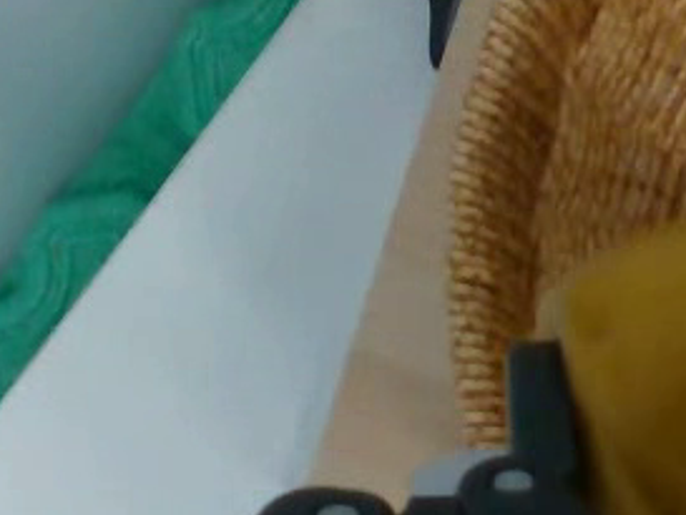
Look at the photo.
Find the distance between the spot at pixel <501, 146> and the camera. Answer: approx. 11.3 inches
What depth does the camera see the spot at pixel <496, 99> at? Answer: approx. 11.1 inches
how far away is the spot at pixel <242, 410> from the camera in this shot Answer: approx. 13.8 inches
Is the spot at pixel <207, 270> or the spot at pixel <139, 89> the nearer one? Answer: the spot at pixel <207, 270>
